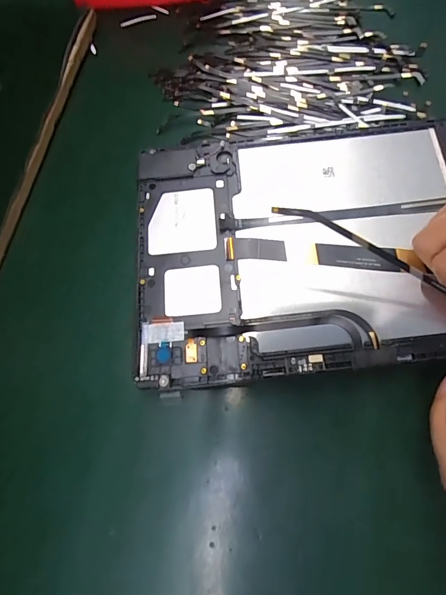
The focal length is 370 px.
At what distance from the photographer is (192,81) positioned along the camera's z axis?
277 mm

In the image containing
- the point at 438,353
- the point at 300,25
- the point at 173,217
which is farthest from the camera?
the point at 300,25

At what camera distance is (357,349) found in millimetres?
200

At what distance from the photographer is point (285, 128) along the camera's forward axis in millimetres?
260

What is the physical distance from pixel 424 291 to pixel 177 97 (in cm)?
22.8

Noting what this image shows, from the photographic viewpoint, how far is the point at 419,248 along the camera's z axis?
190mm

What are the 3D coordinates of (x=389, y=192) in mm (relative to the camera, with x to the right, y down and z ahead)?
(104, -66, 217)

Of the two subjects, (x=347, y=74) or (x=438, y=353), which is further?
(x=347, y=74)

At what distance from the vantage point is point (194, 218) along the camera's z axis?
0.228m

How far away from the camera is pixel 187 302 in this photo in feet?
0.713

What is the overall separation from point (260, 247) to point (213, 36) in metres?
0.205

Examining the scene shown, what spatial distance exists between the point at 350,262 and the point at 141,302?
0.123m

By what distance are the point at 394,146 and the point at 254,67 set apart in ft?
0.436

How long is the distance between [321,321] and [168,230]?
106mm

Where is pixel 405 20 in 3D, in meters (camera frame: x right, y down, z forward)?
(0.151, -0.229, 0.268)

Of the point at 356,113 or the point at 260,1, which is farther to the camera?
the point at 260,1

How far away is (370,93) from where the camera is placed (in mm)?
256

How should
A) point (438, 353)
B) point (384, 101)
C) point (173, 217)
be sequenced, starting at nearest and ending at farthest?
point (438, 353), point (173, 217), point (384, 101)

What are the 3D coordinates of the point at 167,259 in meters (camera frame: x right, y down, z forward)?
(-0.032, -0.024, 0.223)

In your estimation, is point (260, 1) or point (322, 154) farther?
point (260, 1)

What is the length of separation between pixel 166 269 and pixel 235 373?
0.072m

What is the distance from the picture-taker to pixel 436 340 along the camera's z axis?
0.642 ft

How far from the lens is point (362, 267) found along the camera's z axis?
0.210 metres
